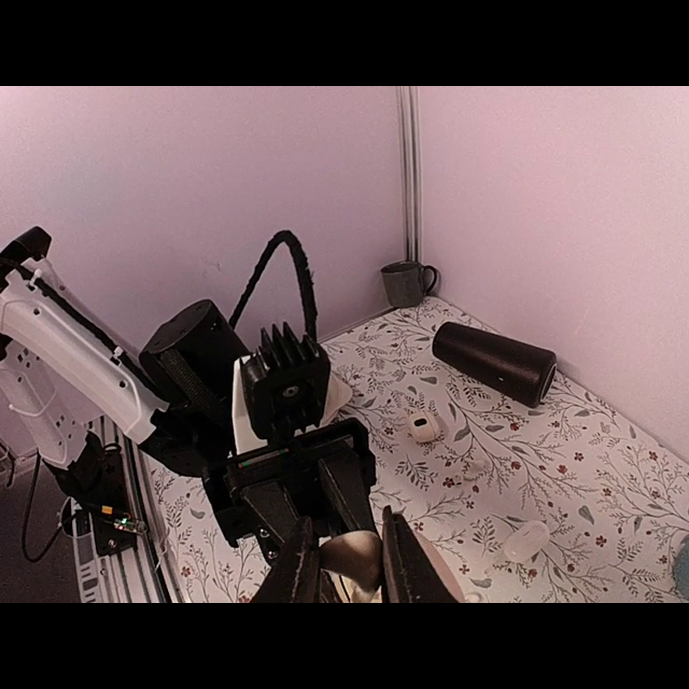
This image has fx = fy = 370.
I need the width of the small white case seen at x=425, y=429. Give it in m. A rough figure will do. 0.04m
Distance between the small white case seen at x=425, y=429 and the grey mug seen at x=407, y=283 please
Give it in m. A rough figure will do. 0.38m
